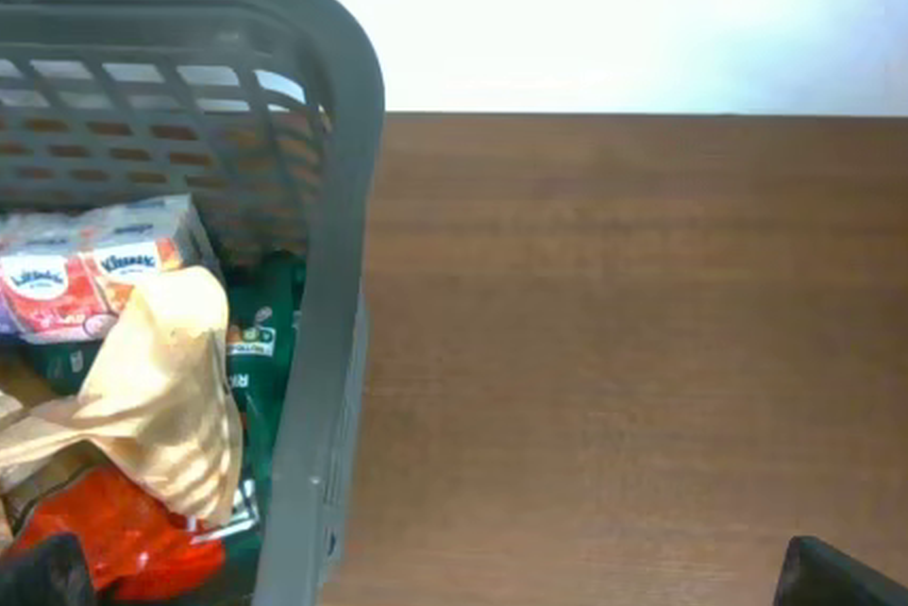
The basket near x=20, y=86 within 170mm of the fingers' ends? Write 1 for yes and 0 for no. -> 0
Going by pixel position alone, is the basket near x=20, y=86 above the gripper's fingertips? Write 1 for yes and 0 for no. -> 1
